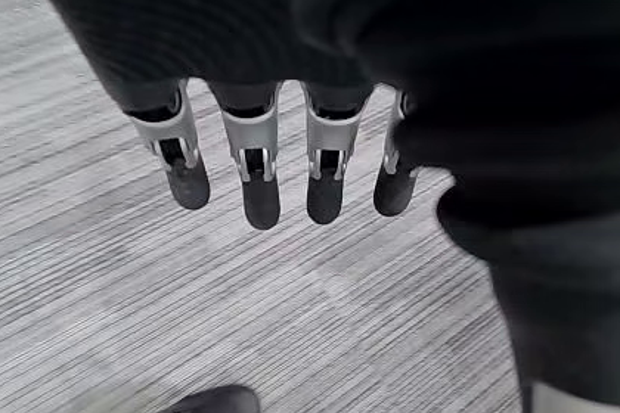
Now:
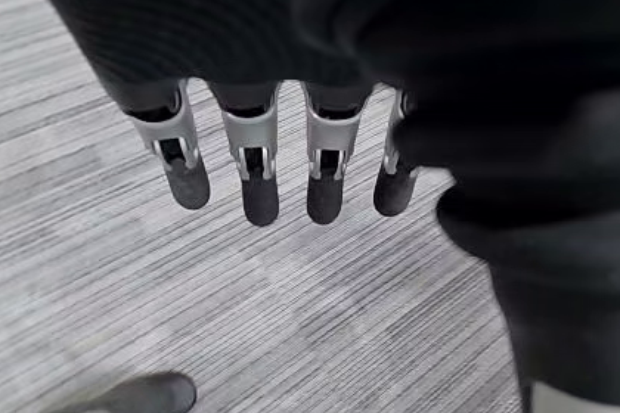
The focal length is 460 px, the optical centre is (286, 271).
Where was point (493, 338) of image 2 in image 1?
hidden
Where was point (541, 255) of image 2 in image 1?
on the gripper
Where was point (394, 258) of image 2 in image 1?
[451, 272]
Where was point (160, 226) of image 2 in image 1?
[223, 242]
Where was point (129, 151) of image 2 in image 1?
hidden
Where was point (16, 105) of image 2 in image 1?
[92, 134]
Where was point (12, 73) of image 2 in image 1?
[88, 104]
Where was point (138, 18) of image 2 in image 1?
on the gripper
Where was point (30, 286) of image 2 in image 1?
[105, 302]
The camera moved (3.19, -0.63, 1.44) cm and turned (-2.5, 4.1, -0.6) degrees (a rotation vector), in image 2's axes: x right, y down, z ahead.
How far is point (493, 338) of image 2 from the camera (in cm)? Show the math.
Same point in image 1: hidden, so can't triangulate
Estimated depth ≈ 66.1 cm
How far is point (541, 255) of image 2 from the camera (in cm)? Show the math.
Same point in image 1: it moves with the camera, so can't triangulate
Estimated depth ≈ 5.8 cm
